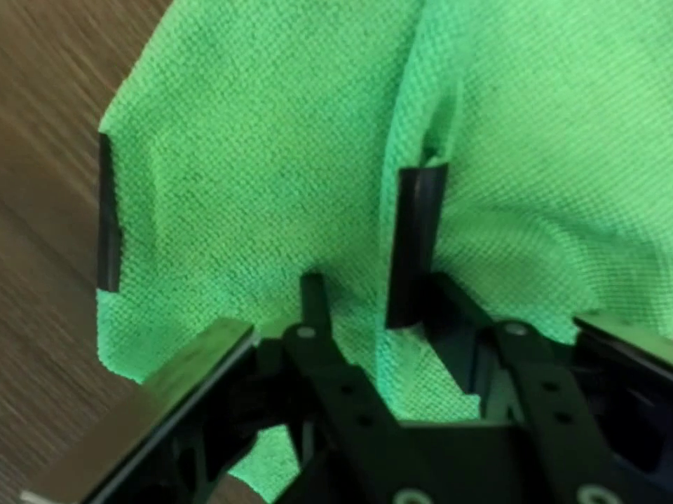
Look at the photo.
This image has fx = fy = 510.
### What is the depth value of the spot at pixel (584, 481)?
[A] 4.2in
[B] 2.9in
[B]

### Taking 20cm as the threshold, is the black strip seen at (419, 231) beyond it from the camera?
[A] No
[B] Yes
[A]

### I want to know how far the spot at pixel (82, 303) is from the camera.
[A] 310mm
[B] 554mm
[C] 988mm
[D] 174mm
[D]

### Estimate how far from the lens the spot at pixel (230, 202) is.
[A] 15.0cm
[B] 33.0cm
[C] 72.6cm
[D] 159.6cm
[A]

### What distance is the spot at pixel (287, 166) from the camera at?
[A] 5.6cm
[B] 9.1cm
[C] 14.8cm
[C]

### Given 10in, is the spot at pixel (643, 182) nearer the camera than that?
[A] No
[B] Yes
[B]

